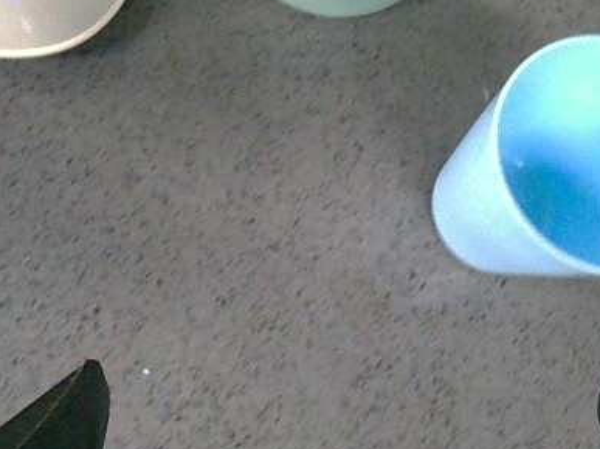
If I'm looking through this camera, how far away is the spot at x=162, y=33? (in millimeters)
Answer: 268 mm.
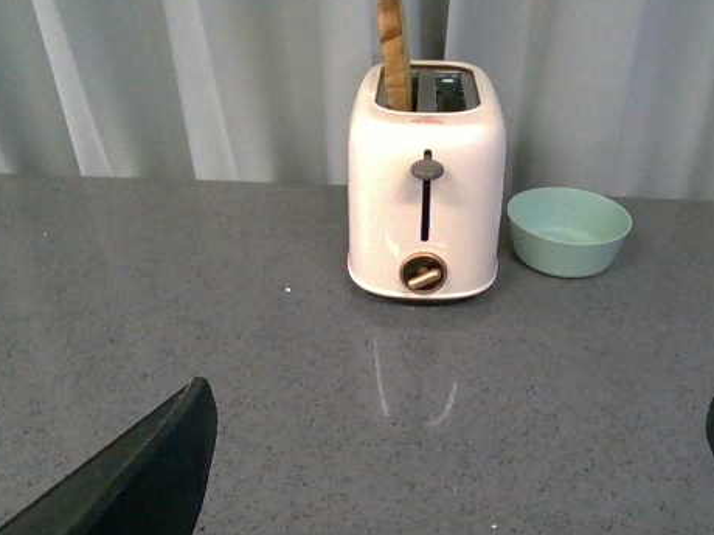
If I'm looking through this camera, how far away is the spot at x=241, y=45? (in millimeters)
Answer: 698 mm.
